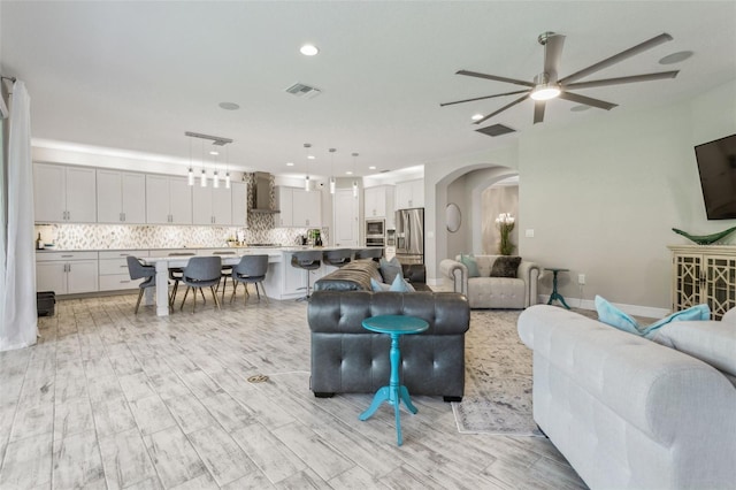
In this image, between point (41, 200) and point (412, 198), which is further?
point (412, 198)

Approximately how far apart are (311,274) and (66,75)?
4.39m

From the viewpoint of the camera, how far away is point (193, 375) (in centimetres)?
279

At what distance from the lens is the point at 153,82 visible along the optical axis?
141 inches

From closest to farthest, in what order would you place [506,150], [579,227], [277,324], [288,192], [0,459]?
[0,459] < [277,324] < [579,227] < [506,150] < [288,192]

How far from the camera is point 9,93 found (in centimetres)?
354

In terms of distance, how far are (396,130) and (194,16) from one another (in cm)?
328

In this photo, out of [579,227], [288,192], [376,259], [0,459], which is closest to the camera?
[0,459]

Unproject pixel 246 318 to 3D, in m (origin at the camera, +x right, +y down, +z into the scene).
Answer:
(-1.69, 1.02, 4.77)

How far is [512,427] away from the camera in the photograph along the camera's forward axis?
2.01 meters

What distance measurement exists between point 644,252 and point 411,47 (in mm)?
4294

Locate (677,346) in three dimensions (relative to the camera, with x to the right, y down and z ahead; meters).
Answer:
(1.16, 0.38, 1.28)

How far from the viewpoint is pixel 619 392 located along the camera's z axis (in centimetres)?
110

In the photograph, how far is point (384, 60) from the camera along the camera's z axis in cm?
320

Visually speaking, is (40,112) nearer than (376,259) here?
Yes

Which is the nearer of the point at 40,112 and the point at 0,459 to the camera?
the point at 0,459

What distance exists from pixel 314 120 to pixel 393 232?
4743mm

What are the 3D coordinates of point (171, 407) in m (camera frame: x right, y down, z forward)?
(-1.29, 1.07, 2.26)

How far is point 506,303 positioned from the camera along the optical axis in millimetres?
5152

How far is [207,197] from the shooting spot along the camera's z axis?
7910 mm

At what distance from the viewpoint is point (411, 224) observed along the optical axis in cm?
837

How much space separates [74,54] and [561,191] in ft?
20.7

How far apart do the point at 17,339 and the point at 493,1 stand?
5.33m
